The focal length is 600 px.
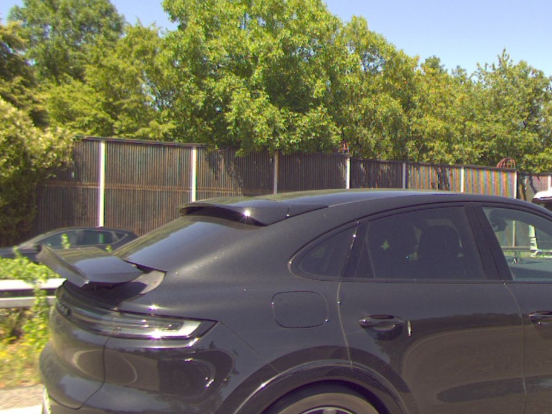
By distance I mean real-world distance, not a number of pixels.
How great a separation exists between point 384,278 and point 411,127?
34.0m

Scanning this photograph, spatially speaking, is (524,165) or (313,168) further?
(524,165)

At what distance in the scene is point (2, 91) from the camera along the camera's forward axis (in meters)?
28.5

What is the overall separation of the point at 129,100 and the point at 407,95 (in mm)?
15594

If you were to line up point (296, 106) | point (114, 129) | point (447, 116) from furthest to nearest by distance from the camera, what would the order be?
point (447, 116) > point (114, 129) > point (296, 106)

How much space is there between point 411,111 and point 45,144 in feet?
64.8

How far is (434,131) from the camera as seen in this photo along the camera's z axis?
34.7 metres

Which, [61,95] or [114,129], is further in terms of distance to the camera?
[114,129]

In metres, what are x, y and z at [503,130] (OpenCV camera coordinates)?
(14.58, -4.73, 36.83)

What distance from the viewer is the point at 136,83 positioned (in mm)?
29457

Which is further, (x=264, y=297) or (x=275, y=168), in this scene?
(x=275, y=168)

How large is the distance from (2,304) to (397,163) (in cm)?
3268

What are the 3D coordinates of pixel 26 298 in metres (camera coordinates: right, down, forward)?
(-0.87, 0.31, 2.23)

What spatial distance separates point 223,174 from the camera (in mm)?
29231

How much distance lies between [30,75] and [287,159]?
13.1 m

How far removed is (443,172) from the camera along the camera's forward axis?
34.7 m

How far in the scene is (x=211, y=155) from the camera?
29.1 m

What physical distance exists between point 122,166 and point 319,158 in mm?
9457

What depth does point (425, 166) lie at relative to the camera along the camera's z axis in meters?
34.3

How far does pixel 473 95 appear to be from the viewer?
4242cm

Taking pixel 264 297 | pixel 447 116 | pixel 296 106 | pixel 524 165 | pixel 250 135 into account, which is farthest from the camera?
pixel 524 165

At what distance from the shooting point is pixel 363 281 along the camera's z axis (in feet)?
9.82

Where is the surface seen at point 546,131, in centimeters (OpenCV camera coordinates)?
(2055, -556, 4321)
